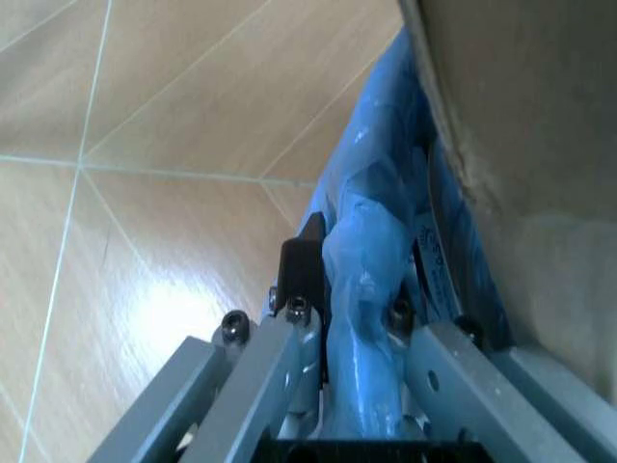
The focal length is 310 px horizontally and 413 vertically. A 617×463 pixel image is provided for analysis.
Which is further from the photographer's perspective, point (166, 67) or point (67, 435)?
point (166, 67)

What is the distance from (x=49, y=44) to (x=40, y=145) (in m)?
0.09

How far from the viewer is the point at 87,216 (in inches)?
11.19

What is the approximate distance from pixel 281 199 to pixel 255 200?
0.99 inches

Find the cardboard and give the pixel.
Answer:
[522,115]

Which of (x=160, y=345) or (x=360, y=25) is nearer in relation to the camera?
(x=160, y=345)

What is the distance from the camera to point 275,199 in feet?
1.03

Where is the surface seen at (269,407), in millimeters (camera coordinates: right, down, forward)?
(-8, 31, 74)

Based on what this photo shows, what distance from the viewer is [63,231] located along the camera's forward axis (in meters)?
0.28

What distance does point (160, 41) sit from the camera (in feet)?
1.09

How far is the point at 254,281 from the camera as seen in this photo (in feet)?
0.96

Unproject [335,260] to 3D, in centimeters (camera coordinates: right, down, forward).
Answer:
(1.0, 0.7, 10.6)

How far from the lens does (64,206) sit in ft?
0.93

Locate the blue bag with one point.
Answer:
(372, 260)

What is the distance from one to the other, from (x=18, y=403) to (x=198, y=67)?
276 millimetres

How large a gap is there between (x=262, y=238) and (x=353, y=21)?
235 mm

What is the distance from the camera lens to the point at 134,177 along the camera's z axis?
0.978ft

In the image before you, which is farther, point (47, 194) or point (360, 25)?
point (360, 25)

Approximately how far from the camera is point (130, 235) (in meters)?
0.29
